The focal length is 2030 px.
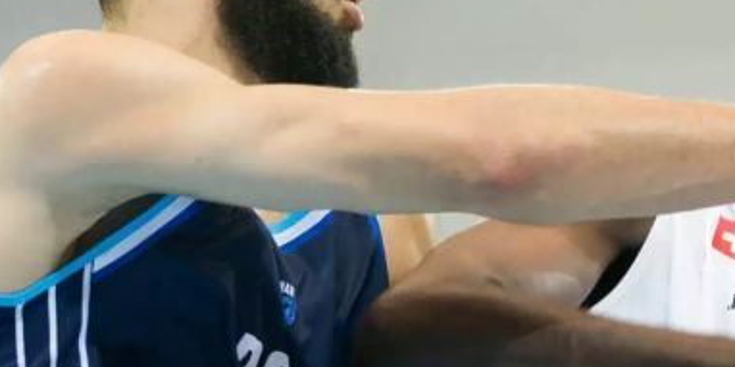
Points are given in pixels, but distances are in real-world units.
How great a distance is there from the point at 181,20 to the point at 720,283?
3.85 ft

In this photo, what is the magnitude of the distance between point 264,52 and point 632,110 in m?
0.74

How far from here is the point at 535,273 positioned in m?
3.48

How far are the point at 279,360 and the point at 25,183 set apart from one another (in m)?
0.52

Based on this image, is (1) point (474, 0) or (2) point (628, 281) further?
(1) point (474, 0)

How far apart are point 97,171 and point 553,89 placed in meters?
0.64

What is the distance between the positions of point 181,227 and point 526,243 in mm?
708

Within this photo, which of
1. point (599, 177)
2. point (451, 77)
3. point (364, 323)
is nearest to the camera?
point (599, 177)

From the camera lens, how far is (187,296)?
3056 mm

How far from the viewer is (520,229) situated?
354 centimetres

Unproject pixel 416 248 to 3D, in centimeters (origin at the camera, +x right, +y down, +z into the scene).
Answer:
(9, 12, 380)

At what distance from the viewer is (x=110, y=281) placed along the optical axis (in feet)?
9.86

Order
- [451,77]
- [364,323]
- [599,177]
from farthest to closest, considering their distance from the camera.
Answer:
[451,77]
[364,323]
[599,177]

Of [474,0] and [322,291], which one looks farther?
[474,0]

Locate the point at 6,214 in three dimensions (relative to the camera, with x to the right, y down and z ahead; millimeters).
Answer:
(-515, 44, 2971)

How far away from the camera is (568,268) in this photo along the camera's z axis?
11.7ft

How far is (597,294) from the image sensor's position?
3.71 m

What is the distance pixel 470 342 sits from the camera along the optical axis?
3.21 m

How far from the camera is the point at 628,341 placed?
10.1ft

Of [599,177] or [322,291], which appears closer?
[599,177]

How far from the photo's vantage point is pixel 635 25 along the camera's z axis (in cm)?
853

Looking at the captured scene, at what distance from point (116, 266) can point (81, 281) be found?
54 mm

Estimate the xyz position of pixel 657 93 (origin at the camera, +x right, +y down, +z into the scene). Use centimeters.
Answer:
(119, -37, 833)
